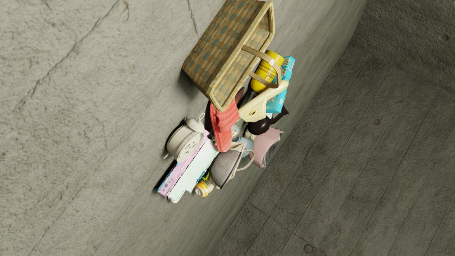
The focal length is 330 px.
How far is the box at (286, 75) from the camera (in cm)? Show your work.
Edges: (287, 56), (271, 118)
True size ≈ 25.6 cm
Apparent size = √((287 − 271)² + (118 − 56)²) = 64 px
Depth = focal length × true size / apparent size = 330 × 25.6 / 64 = 132.0 cm
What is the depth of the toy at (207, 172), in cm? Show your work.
Edges: (214, 159), (202, 180)
True size ≈ 9.3 cm
Apparent size = √((214 − 202)² + (180 − 159)²) = 24 px
Depth = focal length × true size / apparent size = 330 × 9.3 / 24 = 127.9 cm
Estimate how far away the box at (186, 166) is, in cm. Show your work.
Edges: (208, 132), (162, 195)
True size ≈ 24.4 cm
Apparent size = √((208 − 162)² + (195 − 132)²) = 78 px
Depth = focal length × true size / apparent size = 330 × 24.4 / 78 = 103.2 cm
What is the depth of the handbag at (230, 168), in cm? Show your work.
Edges: (214, 185), (251, 149)
True size ≈ 20.3 cm
Apparent size = √((251 − 214)² + (185 − 149)²) = 52 px
Depth = focal length × true size / apparent size = 330 × 20.3 / 52 = 128.8 cm
